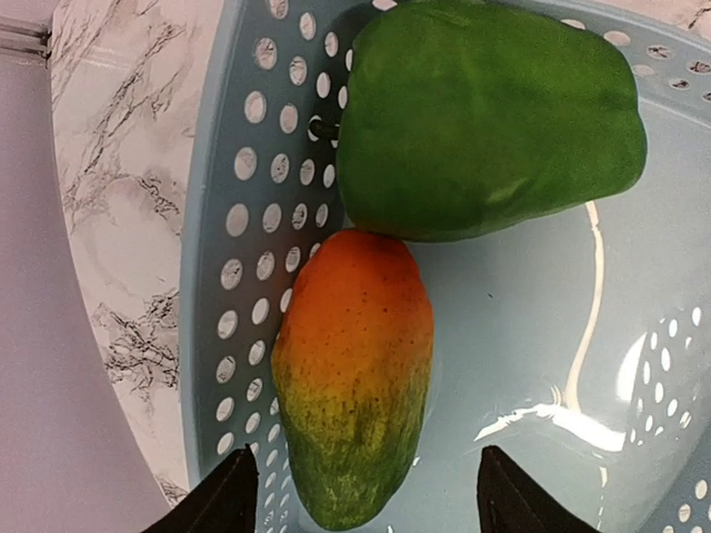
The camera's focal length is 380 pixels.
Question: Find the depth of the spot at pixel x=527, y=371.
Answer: 0.141 m.

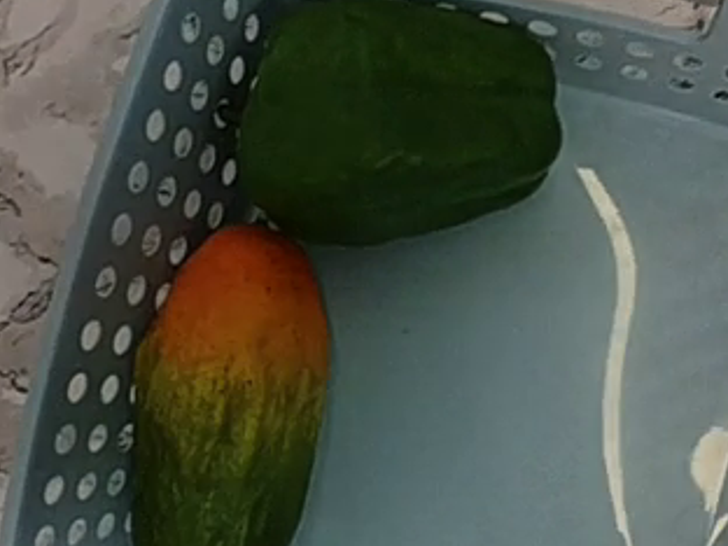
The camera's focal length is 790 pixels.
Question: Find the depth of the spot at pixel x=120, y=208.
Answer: 0.206 m.

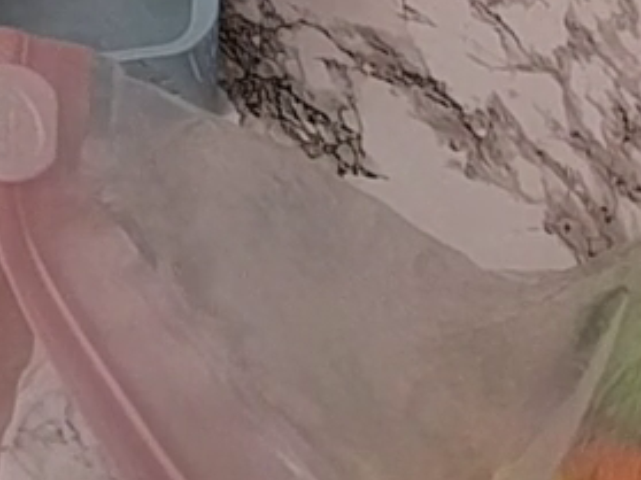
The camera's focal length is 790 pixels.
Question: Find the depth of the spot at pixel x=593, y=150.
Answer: 0.374 m.

